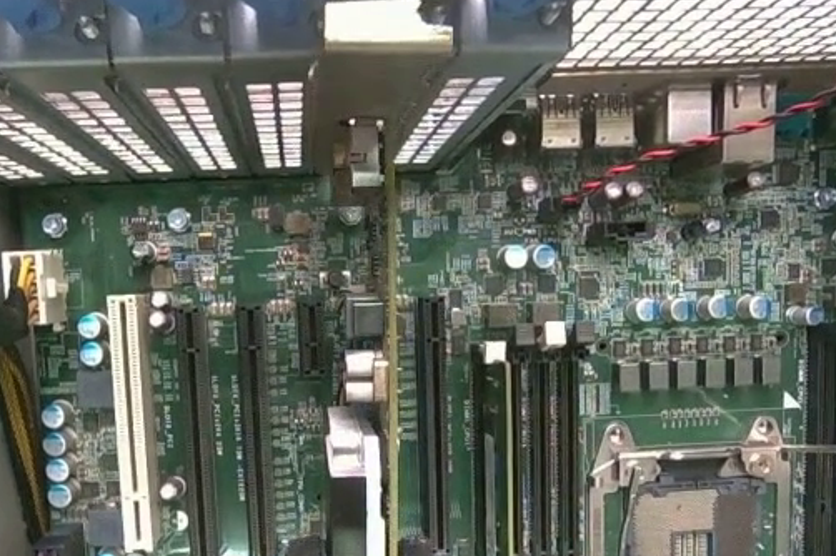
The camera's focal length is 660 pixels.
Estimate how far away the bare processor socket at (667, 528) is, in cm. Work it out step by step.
True span ≈ 7.7 cm
Opposite edges: (588, 528), (790, 528)
Apparent span = 790 − 588 = 202 px
Depth = focal length × true span ÷ apparent span = 660 × 7.7 ÷ 202 = 25.2 cm
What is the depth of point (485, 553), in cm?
23.8
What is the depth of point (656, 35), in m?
0.17
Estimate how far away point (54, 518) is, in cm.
23.0
